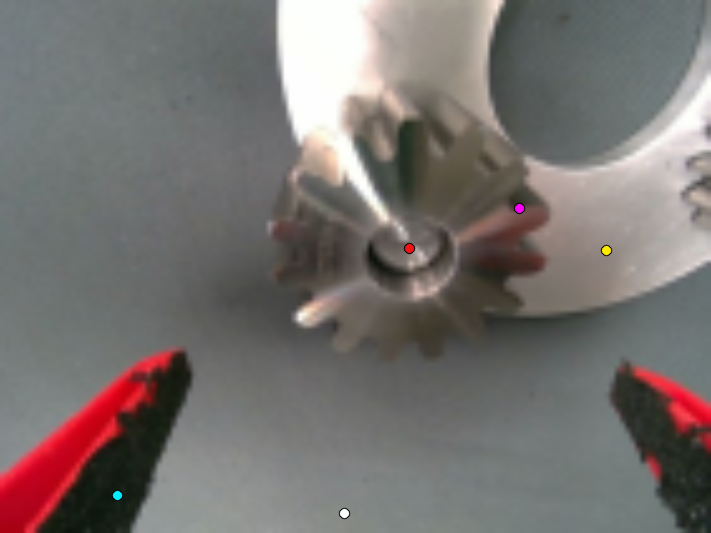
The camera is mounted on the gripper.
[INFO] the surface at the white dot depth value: 19 centimetres.
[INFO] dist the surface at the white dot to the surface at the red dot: 15 centimetres.
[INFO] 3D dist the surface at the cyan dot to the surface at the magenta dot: 8 centimetres.
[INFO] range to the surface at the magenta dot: 8 centimetres.
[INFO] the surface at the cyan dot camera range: 7 centimetres.
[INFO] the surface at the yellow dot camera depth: 12 centimetres.
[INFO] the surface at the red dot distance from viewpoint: 8 centimetres.
